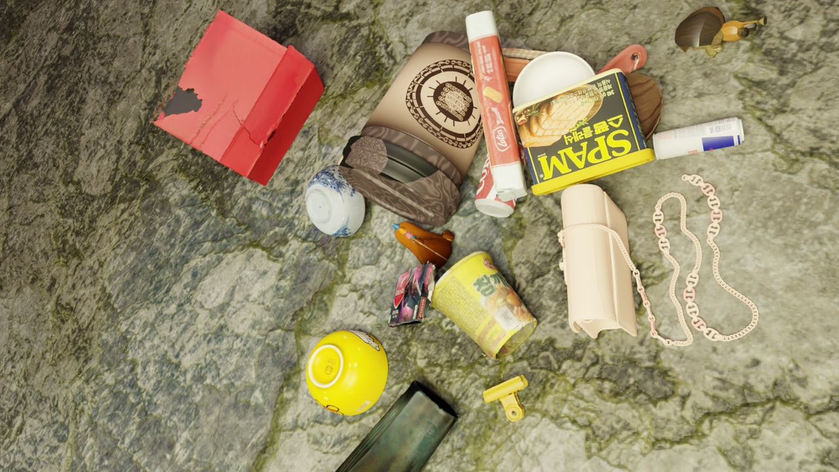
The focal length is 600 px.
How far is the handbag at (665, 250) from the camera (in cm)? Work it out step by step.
Edge pixels: (683, 175), (751, 331)
True size: about 18.4 cm
Apparent size = sqrt((751 - 683)^2 + (331 - 175)^2) = 170 px
Depth = focal length * true size / apparent size = 600 * 18.4 / 170 = 64.9 cm
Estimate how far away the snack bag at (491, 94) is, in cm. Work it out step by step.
Edge pixels: (478, 11), (512, 200)
True size: about 23.6 cm
Apparent size = sqrt((512 - 478)^2 + (200 - 11)^2) = 192 px
Depth = focal length * true size / apparent size = 600 * 23.6 / 192 = 73.8 cm
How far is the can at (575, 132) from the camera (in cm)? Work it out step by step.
Edge pixels: (524, 153), (637, 112)
True size: about 13.9 cm
Apparent size = sqrt((637 - 524)^2 + (153 - 112)^2) = 120 px
Depth = focal length * true size / apparent size = 600 * 13.9 / 120 = 69.5 cm
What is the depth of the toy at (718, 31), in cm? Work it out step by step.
Edge pixels: (675, 41), (766, 17)
True size: about 11.3 cm
Apparent size = sqrt((766 - 675)^2 + (41 - 17)^2) = 94 px
Depth = focal length * true size / apparent size = 600 * 11.3 / 94 = 72.1 cm
